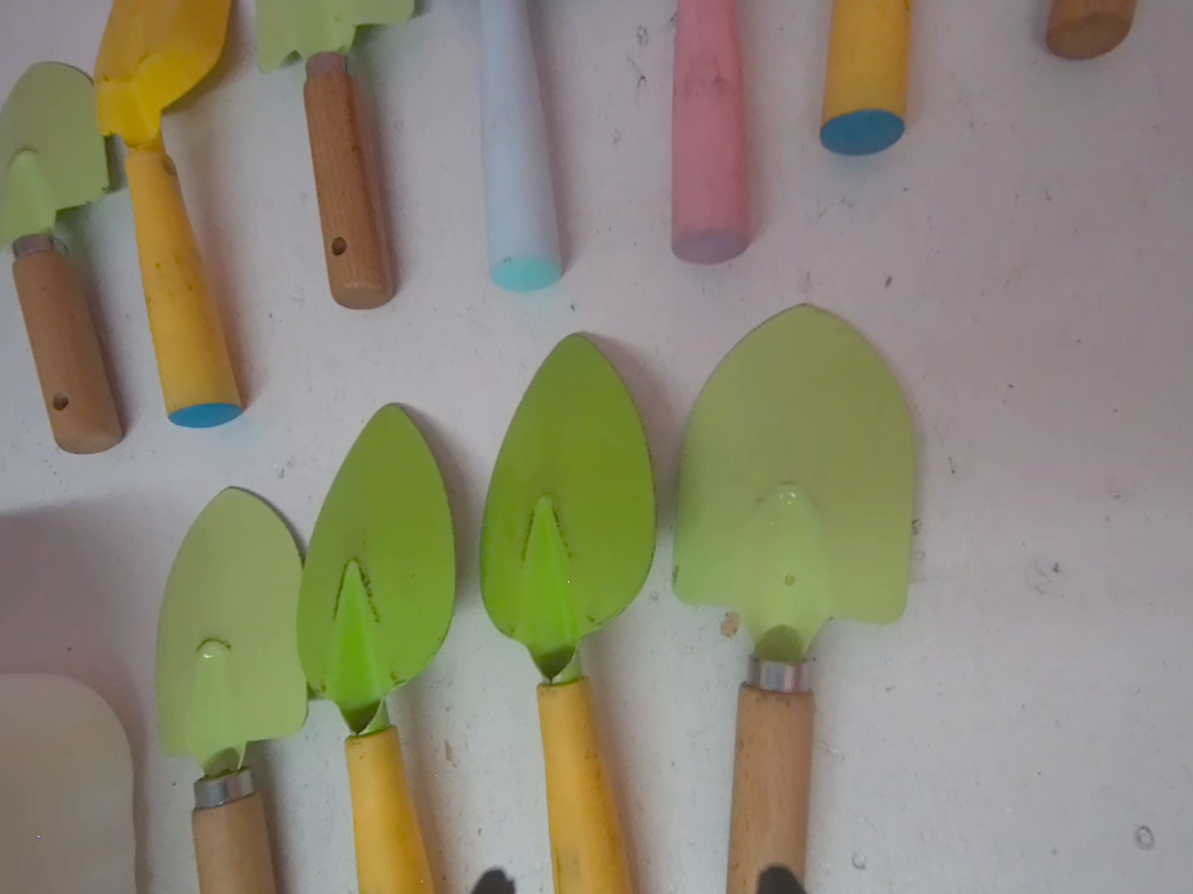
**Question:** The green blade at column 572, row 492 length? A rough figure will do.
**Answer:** 11 cm

